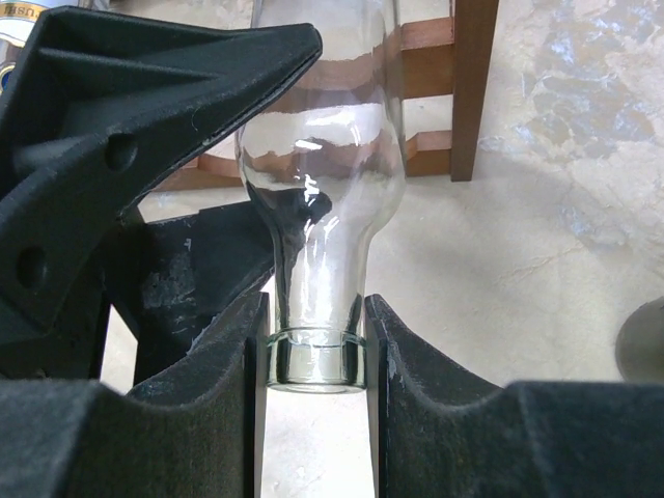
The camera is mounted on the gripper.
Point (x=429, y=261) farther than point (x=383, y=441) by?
~221 mm
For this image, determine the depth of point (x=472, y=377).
~82 mm
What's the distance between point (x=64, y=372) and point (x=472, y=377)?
~109 mm
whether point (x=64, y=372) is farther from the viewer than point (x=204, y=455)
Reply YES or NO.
YES
